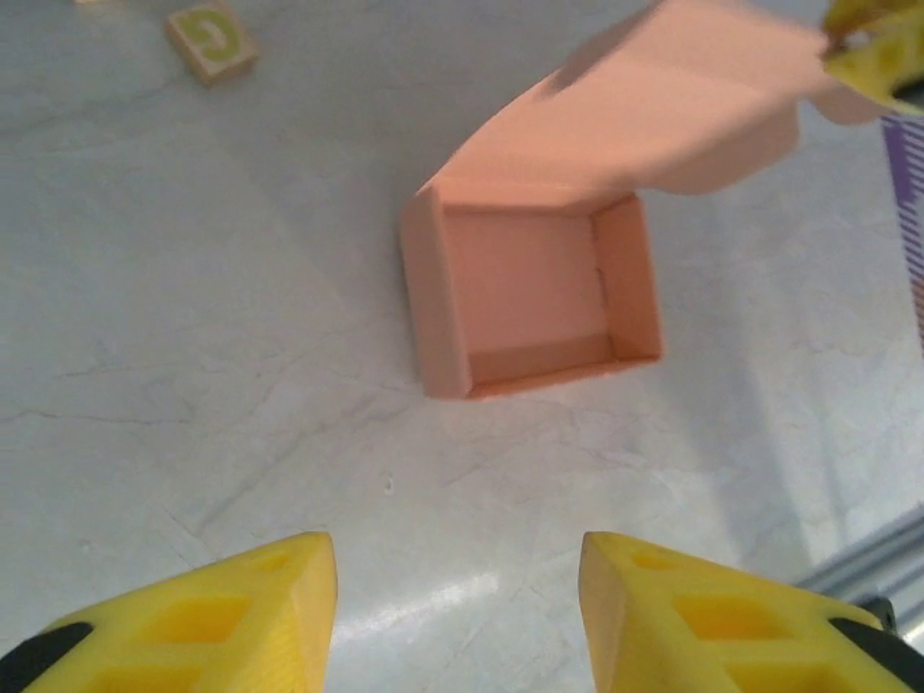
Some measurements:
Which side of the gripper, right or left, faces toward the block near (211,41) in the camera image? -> left
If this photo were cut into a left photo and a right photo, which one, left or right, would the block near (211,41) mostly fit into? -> left
